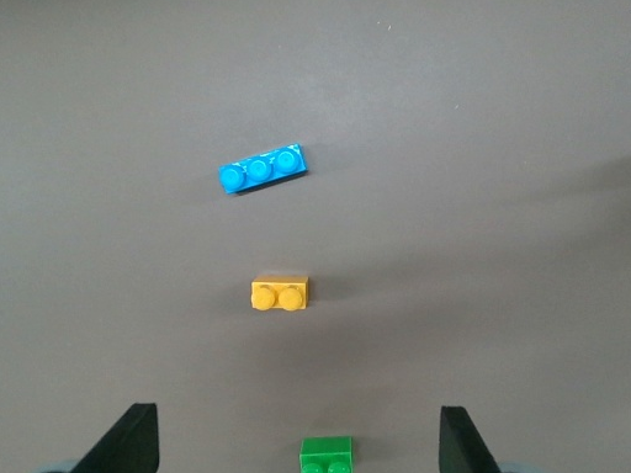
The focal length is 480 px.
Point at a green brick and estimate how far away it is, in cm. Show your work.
Pixel: (328, 460)
Opposite edges: (300, 460), (353, 460)
Span in the image = 353 - 300 = 53 px
Real span: about 6.4 cm
Depth = focal length * real span / span in the image = 480 * 6.4 / 53 = 58.0 cm
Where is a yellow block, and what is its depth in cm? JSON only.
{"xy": [280, 295], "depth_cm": 54.5}
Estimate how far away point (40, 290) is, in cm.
59.6
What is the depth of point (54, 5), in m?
0.55
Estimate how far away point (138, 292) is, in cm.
59.4
